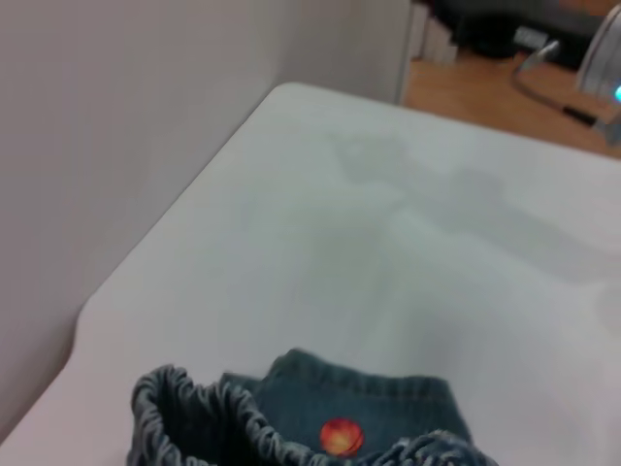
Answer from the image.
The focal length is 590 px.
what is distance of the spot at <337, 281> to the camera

about 19.8 inches

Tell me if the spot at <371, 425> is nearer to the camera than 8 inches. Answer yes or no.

no

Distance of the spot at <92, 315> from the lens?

about 18.7 inches

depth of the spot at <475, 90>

about 84.5 inches

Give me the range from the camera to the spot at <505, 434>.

about 16.1 inches

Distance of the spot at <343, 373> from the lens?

about 17.0 inches

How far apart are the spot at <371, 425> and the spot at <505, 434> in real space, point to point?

about 3.7 inches

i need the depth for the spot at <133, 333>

about 18.2 inches

